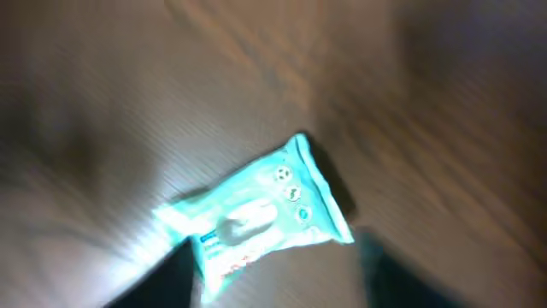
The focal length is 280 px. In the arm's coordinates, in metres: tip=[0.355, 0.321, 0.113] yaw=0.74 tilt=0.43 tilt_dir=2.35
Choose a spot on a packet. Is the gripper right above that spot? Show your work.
Packet: at (268, 212)
Going straight down, the gripper lands at: (273, 199)
Gap right in the image ~ -0.003 m
Gap up in the image ~ -0.009 m
Image right, in the arm's axes = (cos(yaw), sin(yaw)) = (cos(0.74), sin(0.74)) = (0.738, 0.674)
Image up, in the arm's axes = (-sin(yaw), cos(yaw)) = (-0.674, 0.738)
Move = gap right * image right + gap up * image up = -0.003 * (0.738, 0.674) + (-0.009) * (-0.674, 0.738) = (0.004, -0.009) m
Target = tip + move = (0.355, 0.321) + (0.004, -0.009) = (0.359, 0.312) m
Distance to move = sqrt(0.004**2 + (-0.009)**2) = 0.010 m
Lined up (within 0.02 m)? 0.010 < 0.02, so yes
